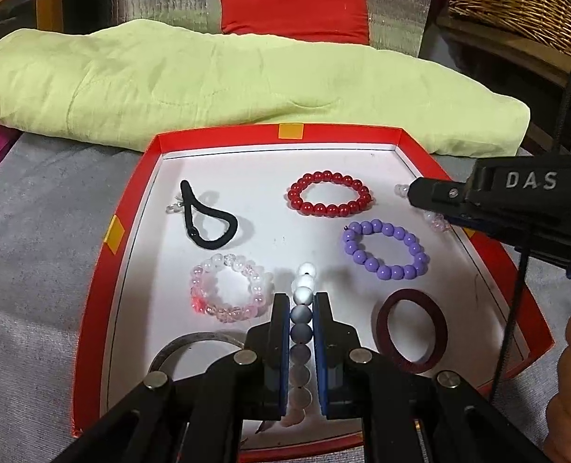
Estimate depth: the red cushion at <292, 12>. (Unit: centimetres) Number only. 59.3
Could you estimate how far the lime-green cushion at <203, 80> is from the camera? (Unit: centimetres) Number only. 26.7
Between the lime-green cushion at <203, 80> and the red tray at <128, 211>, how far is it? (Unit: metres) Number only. 0.168
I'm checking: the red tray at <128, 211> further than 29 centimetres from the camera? no
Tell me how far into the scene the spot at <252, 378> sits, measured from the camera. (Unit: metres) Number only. 0.075
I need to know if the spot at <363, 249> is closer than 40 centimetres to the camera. yes
